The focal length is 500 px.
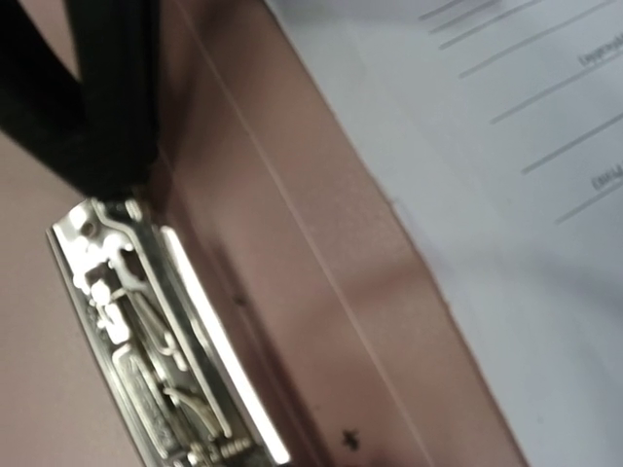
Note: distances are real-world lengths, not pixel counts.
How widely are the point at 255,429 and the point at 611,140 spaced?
101mm

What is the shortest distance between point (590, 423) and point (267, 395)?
69mm

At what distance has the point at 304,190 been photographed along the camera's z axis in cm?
10.9

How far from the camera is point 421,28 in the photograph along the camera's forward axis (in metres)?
0.112

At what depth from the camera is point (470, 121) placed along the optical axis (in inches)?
4.20

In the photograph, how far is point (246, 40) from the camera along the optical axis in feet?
0.388

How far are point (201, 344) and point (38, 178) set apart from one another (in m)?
0.062

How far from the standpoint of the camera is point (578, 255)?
99 mm

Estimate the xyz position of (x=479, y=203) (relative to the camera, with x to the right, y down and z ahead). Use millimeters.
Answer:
(37, -6, 104)

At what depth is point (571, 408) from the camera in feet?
0.307

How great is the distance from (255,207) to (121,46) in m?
0.045

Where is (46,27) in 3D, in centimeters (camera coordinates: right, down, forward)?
(-7.5, -6.0, 12.7)

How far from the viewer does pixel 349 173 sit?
10.9 cm

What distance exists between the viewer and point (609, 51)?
105 mm

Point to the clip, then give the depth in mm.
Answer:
[147,332], 104 mm
